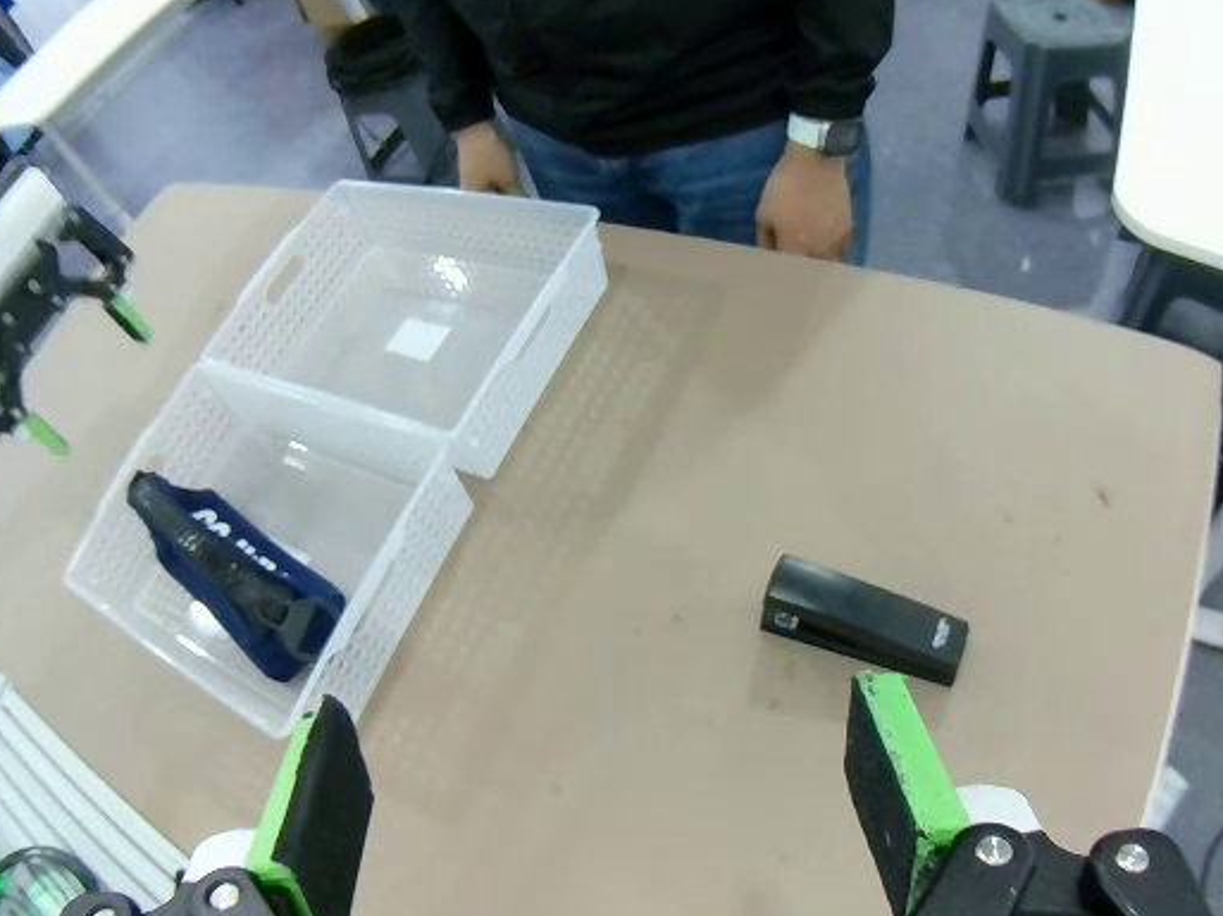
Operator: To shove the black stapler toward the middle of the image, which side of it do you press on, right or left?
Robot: right
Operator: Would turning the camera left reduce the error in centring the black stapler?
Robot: no
